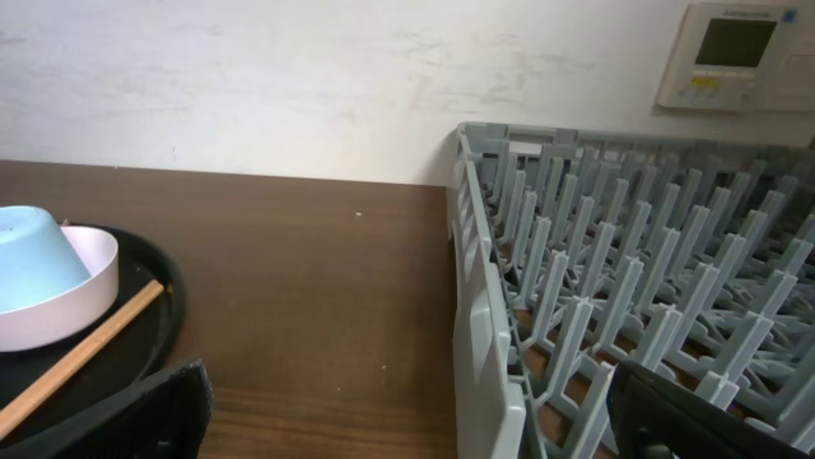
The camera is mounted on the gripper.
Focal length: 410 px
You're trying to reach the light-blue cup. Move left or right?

left

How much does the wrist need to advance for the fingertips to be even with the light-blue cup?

7.4 inches

